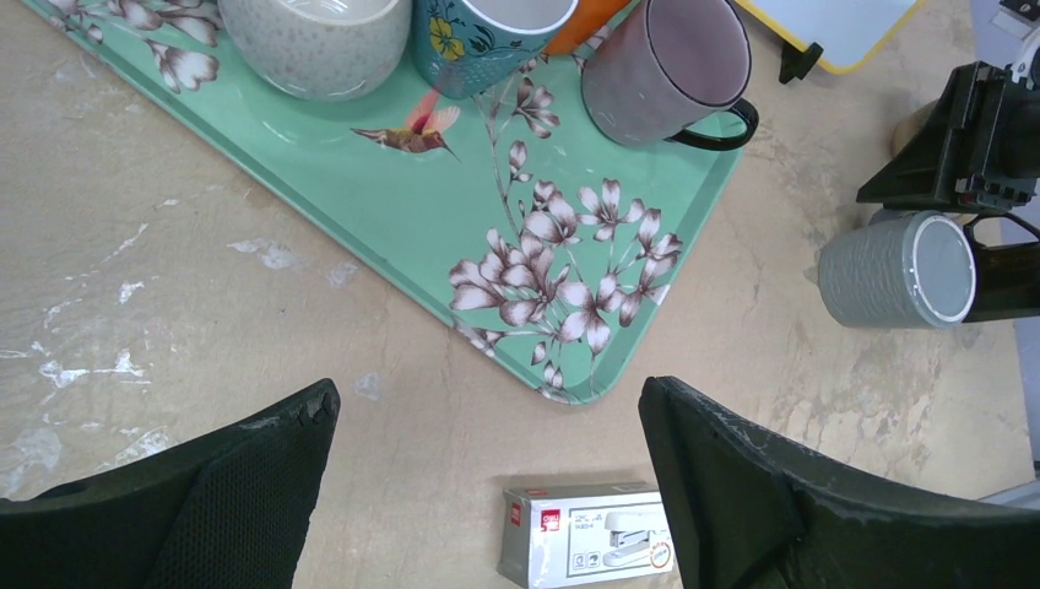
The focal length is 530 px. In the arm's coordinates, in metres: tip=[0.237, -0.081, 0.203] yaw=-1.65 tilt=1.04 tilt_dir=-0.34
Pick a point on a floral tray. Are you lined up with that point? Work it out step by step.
Floral tray: pixel (529, 223)
Going straight down, the gripper lands at: (383, 385)
Error right in the image ≈ 0.092 m
Error up in the image ≈ 0.112 m
Image right, in the arm's axes = (cos(yaw), sin(yaw)) = (cos(-1.65), sin(-1.65)) = (-0.079, -0.997)
Image up, in the arm's axes = (-sin(yaw), cos(yaw)) = (0.997, -0.079)
Move = error right × image right + error up × image up = 0.092 × (-0.079, -0.997) + 0.112 × (0.997, -0.079) = (0.104, -0.101) m
Goal = tip + move = (0.237, -0.081) + (0.104, -0.101) = (0.341, -0.182) m
Distance to move = √(0.104² + (-0.101)²) = 0.145 m
Lined up (within 0.02 m)? 0.145 ≥ 0.02, so no
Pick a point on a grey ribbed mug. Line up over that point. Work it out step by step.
Grey ribbed mug: pixel (897, 266)
Going straight down, the gripper lands at: (383, 385)
Error right in the image ≈ 0.399 m
Error up in the image ≈ 0.098 m
Image right, in the arm's axes = (cos(yaw), sin(yaw)) = (cos(-1.65), sin(-1.65)) = (-0.079, -0.997)
Image up, in the arm's axes = (-sin(yaw), cos(yaw)) = (0.997, -0.079)
Move = error right × image right + error up × image up = 0.399 × (-0.079, -0.997) + 0.098 × (0.997, -0.079) = (0.066, -0.406) m
Goal = tip + move = (0.237, -0.081) + (0.066, -0.406) = (0.303, -0.487) m
Distance to move = √(0.066² + (-0.406)²) = 0.411 m
Lined up already (within 0.02 m)? 0.411 ≥ 0.02, so no
